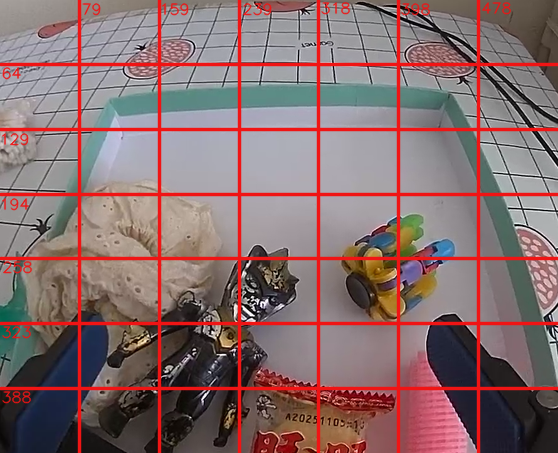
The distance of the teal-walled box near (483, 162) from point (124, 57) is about 0.320 m.
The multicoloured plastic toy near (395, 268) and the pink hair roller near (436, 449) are 0.074 m apart.
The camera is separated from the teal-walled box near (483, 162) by 0.191 m.
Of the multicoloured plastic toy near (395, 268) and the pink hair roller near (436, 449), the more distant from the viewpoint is the multicoloured plastic toy.
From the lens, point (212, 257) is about 0.178 m away.
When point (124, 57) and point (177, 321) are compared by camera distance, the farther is point (124, 57).
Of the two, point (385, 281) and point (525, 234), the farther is point (525, 234).
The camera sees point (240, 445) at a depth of 0.142 m.
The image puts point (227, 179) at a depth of 0.223 m.
